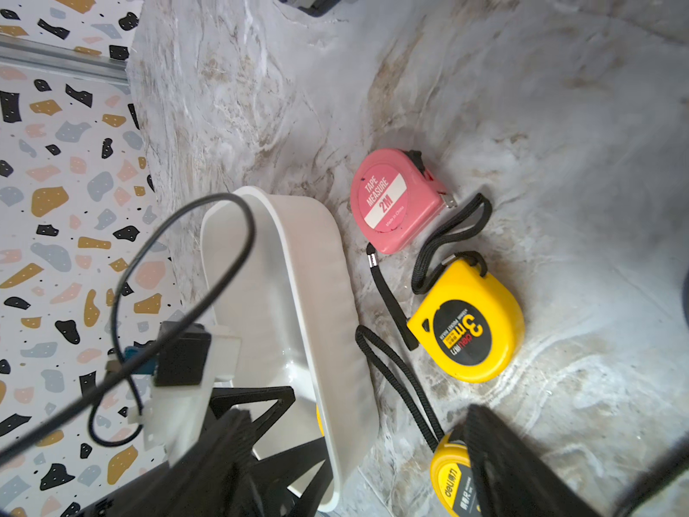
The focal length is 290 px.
Question: Along the approach axis only, how far from the fingertips to the tray located at (310, 277)?
[a] 56 millimetres
[b] 114 millimetres
[c] 80 millimetres
[d] 164 millimetres
Answer: b

Question: Along the approach axis only, how far from the fingertips to the pink tape measure located at (393, 201)?
[a] 79 millimetres
[b] 118 millimetres
[c] 175 millimetres
Answer: b

Question: Work out whether, in its camera frame, the gripper shifts up or down to point straight at the pink tape measure located at (393, 201).
[a] up
[b] down
Answer: a

Question: Based on this wrist cam shot, is the pink tape measure located at (393, 201) left of where the TCP is now?
[a] Yes
[b] No
Answer: b

